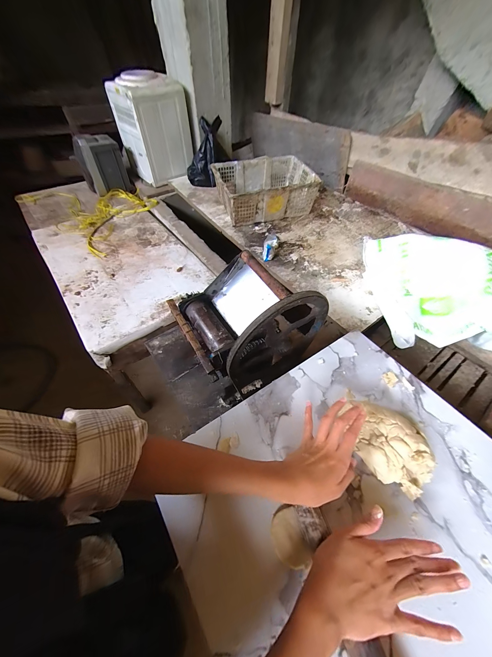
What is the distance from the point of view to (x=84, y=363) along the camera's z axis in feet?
5.531

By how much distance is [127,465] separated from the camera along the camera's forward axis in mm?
247

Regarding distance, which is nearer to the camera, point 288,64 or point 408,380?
point 408,380

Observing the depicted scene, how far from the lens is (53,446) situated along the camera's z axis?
212 millimetres

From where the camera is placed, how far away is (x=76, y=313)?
876 millimetres

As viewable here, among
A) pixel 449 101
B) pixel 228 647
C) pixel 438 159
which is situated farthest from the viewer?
pixel 449 101

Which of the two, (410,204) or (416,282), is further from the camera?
(410,204)

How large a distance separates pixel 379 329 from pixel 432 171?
0.785 meters

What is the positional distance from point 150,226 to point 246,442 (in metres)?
1.214

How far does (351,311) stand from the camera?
2.815ft

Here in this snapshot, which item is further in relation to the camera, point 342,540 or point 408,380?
point 408,380

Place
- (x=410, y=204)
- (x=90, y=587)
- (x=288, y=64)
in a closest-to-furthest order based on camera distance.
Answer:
(x=90, y=587) < (x=410, y=204) < (x=288, y=64)

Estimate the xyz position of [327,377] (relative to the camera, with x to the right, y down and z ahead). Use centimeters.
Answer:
(16.2, 9.8, 47.2)

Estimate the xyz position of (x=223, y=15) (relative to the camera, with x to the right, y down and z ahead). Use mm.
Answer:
(-111, -1535, 1166)

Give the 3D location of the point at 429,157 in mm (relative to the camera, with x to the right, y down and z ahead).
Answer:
(816, -759, 1059)

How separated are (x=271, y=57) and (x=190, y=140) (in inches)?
24.13

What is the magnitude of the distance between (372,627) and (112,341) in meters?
0.848

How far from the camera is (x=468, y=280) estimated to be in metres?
0.719

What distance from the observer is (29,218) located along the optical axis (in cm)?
122.5

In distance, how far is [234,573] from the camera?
0.303 m

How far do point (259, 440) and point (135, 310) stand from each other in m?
0.702

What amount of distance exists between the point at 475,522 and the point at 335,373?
271 mm

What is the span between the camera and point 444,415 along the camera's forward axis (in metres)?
0.424
